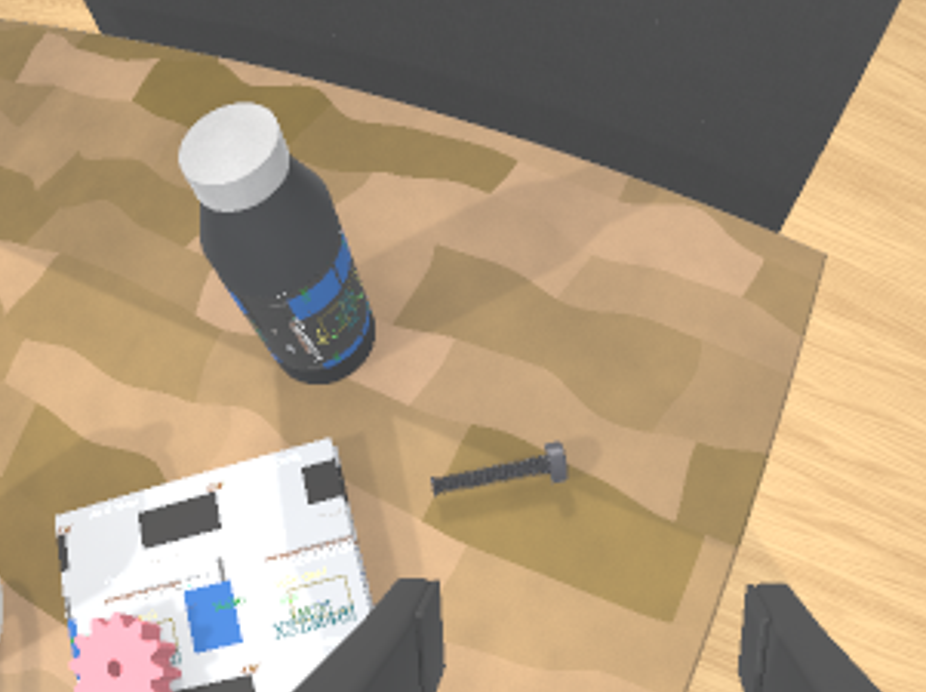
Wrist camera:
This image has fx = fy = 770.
fingertip offset to the bottle: 0.093 m to the left, then 0.081 m up, then 0.073 m forward
closer object to fingertips the book vs the bolt: the bolt
tip-to-gear offset: 0.164 m to the left, then 0.059 m down, then 0.060 m forward
fingers to the spot at pixel (x=29, y=509) forward along the gripper's pointing direction: 0.109 m
the spot at pixel (x=29, y=509) left-right relation to gripper: left
